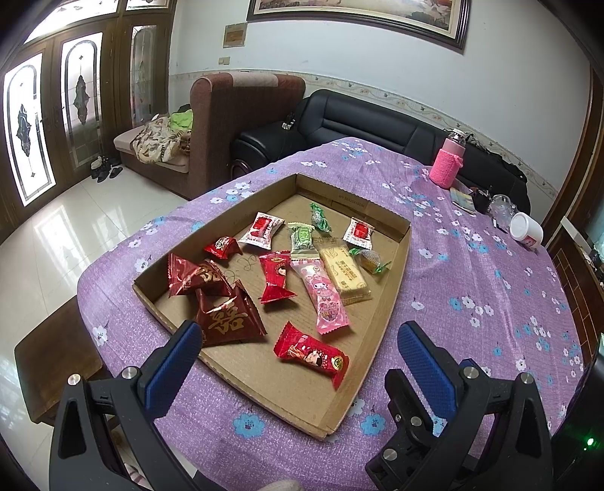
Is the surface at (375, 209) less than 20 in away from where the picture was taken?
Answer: Yes
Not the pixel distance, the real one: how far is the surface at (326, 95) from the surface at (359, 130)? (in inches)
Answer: 14.8 in
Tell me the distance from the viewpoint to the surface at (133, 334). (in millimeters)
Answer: 161 mm
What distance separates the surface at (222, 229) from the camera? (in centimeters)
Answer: 26.1 cm
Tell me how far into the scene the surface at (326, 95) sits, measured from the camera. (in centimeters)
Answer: 138.8 cm
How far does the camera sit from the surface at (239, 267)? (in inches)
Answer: 9.7 in
